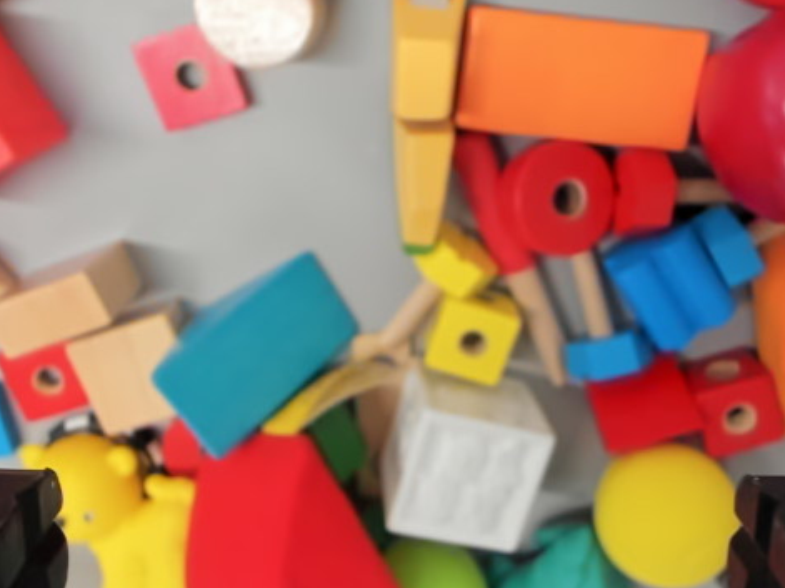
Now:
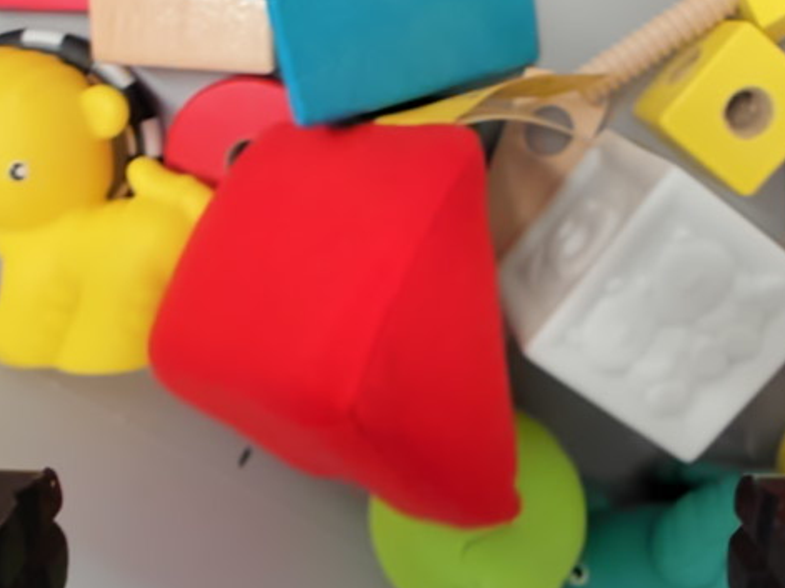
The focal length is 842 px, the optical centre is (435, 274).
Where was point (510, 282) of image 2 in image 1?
[385, 469]
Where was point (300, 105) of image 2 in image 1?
[215, 449]
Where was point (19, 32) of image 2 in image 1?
[62, 424]
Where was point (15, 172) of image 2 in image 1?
[86, 517]
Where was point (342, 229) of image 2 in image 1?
[255, 512]
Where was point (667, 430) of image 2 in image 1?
[488, 540]
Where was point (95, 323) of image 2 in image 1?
[158, 578]
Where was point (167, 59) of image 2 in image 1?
[145, 419]
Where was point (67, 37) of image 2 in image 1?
[90, 416]
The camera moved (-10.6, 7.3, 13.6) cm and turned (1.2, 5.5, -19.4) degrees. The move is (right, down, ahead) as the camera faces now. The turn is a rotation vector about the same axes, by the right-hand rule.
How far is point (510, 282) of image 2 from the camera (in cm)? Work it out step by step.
In image 1: (385, 469)
Lens distortion: small
Corrected for the turn = (385, 469) rotated by (-1.2, -5.5, 19.4) degrees = (238, 448)
Parallax in x = 238 - 510 = -272 px
Pixels from centre = 238 - 435 = -197 px
Depth = (focal length * move right - pixels from centre * move ahead) / parallax = (842 * (-10.6) - (-197) * 13.6) / (-272) = (-8925.2 - (-2679.2)) / (-272) = -6246 / (-272) = 23.0 cm
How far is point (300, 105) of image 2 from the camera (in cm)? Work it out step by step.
In image 1: (215, 449)
Lens distortion: small
Corrected for the turn = (215, 449) rotated by (-1.2, -5.5, 19.4) degrees = (76, 373)
Parallax in y = 373 - 105 = 268 px
Pixels from centre = 373 - 274 = 99 px
Depth = (focal length * move down - pixels from centre * move ahead) / parallax = (842 * 7.3 - 99 * 13.6) / 268 = (6146.6 - 1346.4) / 268 = 4800.2 / 268 = 17.9 cm
